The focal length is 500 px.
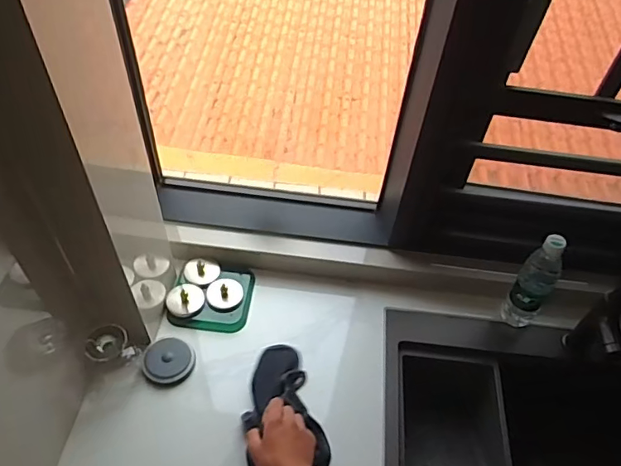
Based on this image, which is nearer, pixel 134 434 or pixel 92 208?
pixel 92 208

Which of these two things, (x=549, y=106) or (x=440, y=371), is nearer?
(x=549, y=106)

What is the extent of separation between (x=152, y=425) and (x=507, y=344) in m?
0.678

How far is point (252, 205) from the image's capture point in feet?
3.485

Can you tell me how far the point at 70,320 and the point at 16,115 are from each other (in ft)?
1.191

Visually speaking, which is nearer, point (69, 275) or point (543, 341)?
point (69, 275)

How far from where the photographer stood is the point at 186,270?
1001mm

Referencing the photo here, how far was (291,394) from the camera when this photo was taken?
2.777 feet

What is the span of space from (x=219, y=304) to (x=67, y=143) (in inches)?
18.08

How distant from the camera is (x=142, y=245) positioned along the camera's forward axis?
3.208 feet

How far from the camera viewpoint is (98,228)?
660mm

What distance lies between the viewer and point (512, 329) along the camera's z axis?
3.238 feet

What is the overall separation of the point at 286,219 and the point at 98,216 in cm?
46.5

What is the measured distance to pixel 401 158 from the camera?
0.878 metres

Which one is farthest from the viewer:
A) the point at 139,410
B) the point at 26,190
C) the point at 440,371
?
the point at 440,371

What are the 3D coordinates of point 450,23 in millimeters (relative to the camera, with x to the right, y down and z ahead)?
(185, -272, 669)

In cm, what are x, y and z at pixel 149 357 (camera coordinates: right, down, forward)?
(-27.2, 21.3, 85.8)

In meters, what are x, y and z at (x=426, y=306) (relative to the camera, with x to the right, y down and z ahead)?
(0.232, 0.147, 0.993)

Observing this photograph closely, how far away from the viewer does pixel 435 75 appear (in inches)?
28.68

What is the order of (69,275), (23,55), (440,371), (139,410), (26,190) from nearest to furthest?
(23,55)
(26,190)
(69,275)
(139,410)
(440,371)

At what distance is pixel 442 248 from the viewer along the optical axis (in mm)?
1020

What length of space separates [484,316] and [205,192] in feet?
2.046

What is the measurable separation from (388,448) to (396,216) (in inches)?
16.24
